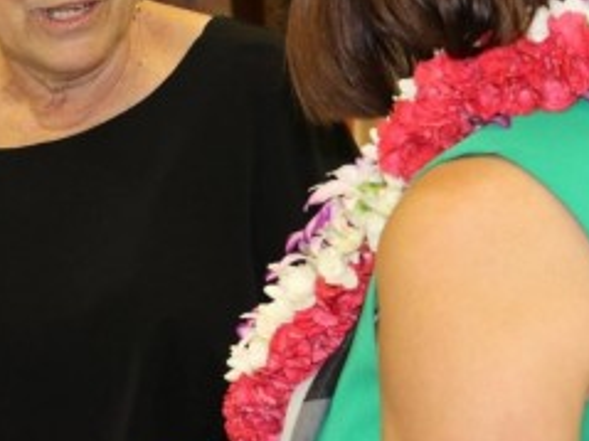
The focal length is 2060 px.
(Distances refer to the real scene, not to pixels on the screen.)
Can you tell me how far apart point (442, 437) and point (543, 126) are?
9.4 inches

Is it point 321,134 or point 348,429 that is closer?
point 348,429

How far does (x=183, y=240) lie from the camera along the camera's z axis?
83.8 inches

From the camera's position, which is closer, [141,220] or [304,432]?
[304,432]

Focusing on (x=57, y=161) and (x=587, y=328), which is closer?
(x=587, y=328)

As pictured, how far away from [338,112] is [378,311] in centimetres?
23

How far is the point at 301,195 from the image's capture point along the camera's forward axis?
2156 millimetres

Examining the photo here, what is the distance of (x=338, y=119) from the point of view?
159 cm

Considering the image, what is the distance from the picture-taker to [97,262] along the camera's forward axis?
2139 millimetres

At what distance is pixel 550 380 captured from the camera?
4.19 feet

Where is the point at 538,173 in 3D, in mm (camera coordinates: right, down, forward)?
(158, -31, 1353)

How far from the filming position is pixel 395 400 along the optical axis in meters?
1.32

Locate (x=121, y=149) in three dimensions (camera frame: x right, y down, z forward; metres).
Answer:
(-0.18, -0.08, 2.19)

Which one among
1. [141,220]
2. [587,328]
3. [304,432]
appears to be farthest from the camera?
[141,220]

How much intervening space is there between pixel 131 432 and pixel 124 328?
107 mm

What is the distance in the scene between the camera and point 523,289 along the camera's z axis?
1290 millimetres

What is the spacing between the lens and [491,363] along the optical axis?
4.16 ft

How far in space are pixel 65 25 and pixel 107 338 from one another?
0.33 m

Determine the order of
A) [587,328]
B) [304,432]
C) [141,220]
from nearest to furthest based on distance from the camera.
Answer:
[587,328], [304,432], [141,220]

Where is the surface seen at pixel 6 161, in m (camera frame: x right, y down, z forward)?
(-0.31, -0.06, 2.23)

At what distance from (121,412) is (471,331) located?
90 centimetres

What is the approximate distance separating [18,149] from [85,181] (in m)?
0.09

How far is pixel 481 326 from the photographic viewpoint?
4.18 ft
